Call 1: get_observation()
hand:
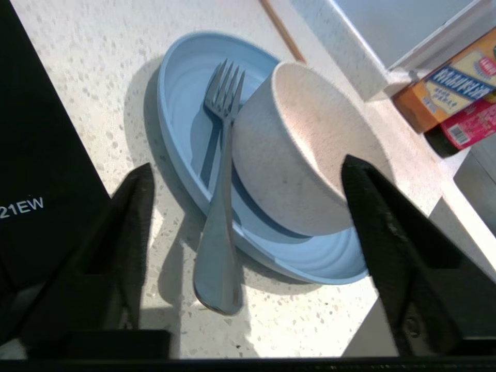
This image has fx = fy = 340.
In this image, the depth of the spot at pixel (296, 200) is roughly 208 mm.
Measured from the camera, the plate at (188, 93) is 248 mm away.
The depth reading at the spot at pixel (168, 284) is 170 mm.
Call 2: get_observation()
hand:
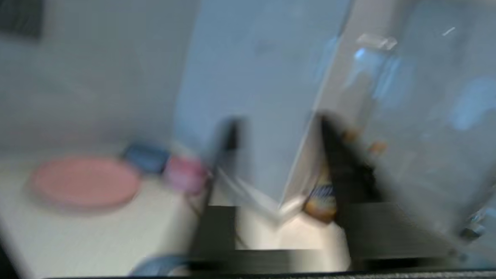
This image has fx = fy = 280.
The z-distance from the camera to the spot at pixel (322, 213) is 691 mm.
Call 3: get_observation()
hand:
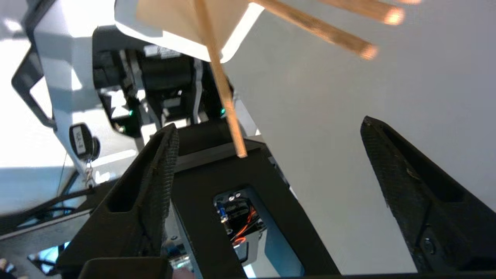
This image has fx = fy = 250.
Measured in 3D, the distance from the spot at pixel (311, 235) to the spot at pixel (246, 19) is 243 mm.
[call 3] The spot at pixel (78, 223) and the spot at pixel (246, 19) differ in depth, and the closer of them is the spot at pixel (246, 19).
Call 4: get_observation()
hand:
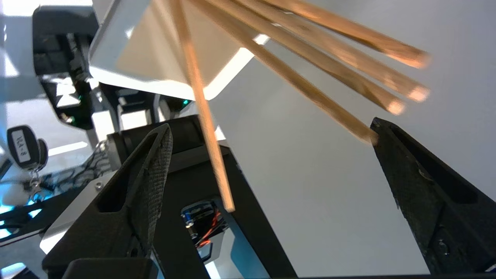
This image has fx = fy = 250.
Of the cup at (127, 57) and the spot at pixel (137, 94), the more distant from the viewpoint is the spot at pixel (137, 94).
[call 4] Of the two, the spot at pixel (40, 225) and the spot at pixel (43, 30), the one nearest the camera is the spot at pixel (40, 225).
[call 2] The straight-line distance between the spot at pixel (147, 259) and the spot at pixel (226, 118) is 430 mm.
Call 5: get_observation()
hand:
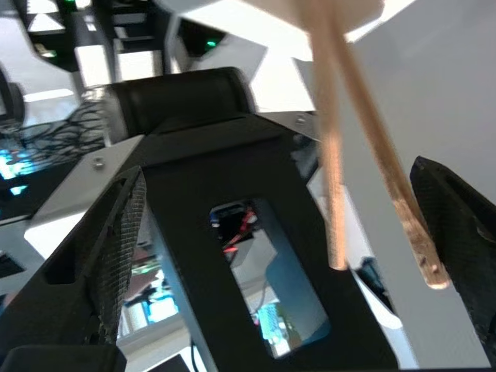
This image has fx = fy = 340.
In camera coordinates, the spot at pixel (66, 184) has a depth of 284 mm.
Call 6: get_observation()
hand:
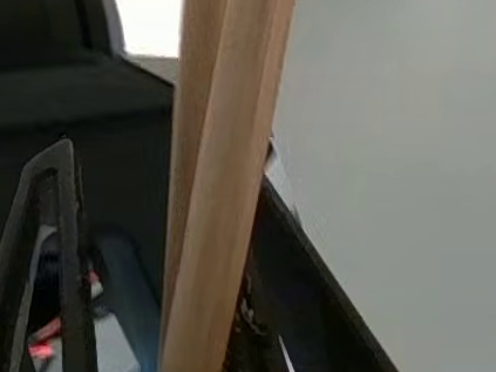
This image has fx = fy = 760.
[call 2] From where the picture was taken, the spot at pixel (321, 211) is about 691 mm away.
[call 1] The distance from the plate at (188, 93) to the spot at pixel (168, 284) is 144 mm.
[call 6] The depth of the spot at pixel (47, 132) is 339 mm.
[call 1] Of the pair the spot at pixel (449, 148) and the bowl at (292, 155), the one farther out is the spot at pixel (449, 148).
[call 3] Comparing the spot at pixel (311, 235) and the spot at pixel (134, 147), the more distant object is the spot at pixel (134, 147).
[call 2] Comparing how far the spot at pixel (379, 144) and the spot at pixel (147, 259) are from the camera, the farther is the spot at pixel (379, 144).
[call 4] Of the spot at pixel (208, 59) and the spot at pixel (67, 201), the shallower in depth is the spot at pixel (208, 59).
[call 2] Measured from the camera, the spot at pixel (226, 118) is 764 mm away.
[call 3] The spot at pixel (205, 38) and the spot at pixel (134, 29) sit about 42 mm from each other.
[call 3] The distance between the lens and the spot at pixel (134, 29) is 137 mm.
